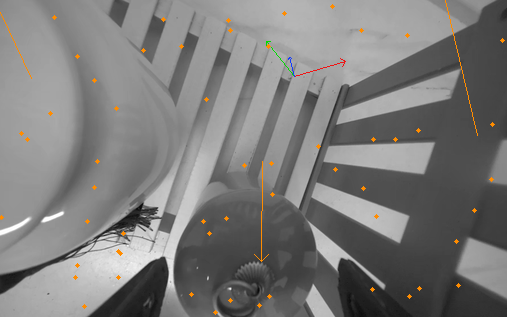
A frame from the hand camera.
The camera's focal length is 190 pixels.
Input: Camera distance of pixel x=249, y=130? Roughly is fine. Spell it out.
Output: One hundred eighty-nine millimetres.
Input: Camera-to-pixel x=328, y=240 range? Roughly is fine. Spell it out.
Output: Two hundred twenty-five millimetres.
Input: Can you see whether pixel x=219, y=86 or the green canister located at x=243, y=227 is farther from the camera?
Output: Pixel x=219, y=86.
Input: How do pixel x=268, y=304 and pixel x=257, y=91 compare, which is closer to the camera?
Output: Pixel x=268, y=304.
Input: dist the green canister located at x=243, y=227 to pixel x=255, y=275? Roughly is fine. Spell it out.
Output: Twenty-two millimetres.
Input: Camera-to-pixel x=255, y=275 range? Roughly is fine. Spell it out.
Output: Ninety-one millimetres.
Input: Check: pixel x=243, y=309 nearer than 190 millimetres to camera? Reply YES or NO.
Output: YES.
